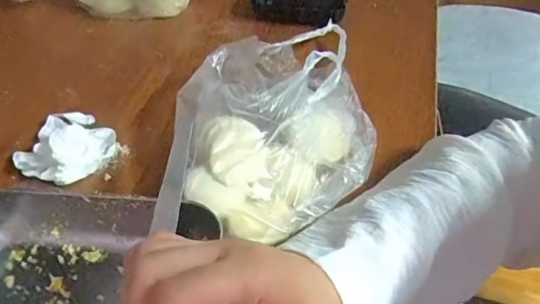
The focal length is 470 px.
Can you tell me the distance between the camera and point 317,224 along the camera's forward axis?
34.1 cm

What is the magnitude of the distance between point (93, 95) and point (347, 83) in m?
0.261

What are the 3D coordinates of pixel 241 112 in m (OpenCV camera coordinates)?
(-0.024, -0.033, 0.392)

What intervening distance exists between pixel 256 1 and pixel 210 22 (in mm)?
66

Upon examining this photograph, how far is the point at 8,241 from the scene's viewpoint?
35.6cm

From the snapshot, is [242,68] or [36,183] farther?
[242,68]

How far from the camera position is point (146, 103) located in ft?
1.547

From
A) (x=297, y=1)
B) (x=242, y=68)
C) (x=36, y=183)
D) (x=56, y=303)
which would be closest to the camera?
(x=56, y=303)

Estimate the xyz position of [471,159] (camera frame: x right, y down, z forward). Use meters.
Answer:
(0.149, 0.006, 0.346)

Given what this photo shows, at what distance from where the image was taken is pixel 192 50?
1.720 ft

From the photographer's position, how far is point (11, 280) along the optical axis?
0.342m

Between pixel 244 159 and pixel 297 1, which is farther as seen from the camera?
pixel 297 1

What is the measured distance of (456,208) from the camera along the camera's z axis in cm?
31.6

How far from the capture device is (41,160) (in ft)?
1.306

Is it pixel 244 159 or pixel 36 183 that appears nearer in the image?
pixel 244 159

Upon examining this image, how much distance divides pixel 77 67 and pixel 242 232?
29.5 centimetres

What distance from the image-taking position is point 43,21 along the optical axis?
0.565 m

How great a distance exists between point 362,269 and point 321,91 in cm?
18.6

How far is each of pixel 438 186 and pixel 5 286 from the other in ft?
1.046

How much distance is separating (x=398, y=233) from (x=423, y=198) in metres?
0.035

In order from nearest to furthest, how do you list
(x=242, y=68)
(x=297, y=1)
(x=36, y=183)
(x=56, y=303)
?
(x=56, y=303)
(x=36, y=183)
(x=242, y=68)
(x=297, y=1)

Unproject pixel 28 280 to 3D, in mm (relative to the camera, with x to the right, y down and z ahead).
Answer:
(-177, 94, 342)

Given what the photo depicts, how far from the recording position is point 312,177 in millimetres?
376
